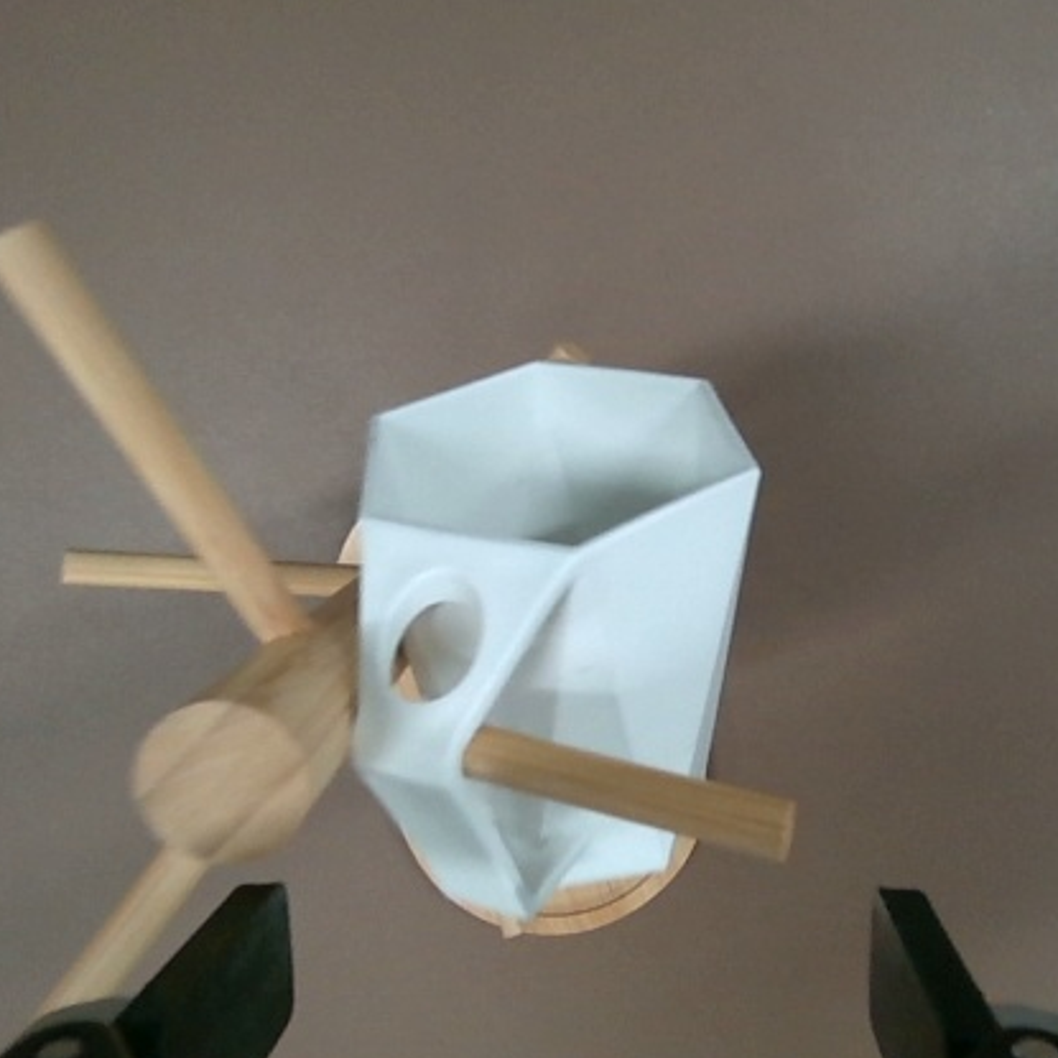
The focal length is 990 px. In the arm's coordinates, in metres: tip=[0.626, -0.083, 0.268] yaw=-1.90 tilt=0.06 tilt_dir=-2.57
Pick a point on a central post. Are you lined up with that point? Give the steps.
Central post: at (246, 763)
Going straight down, the gripper lands at: (584, 829)
Gap right in the image ≈ -0.046 m
Gap up in the image ≈ 0.038 m
Image right, in the arm's axes = (cos(yaw), sin(yaw)) = (cos(-1.90), sin(-1.90)) = (-0.323, -0.946)
Image up, in the arm's axes = (-sin(yaw), cos(yaw)) = (0.946, -0.323)
Move = gap right × image right + gap up × image up = -0.046 × (-0.323, -0.946) + 0.038 × (0.946, -0.323) = (0.051, 0.031) m
Target = tip + move = (0.626, -0.083) + (0.051, 0.031) = (0.677, -0.052) m
Distance to move = √(0.051² + 0.031²) = 0.060 m
Lined up (within 0.02 m)? 0.060 ≥ 0.02, so no
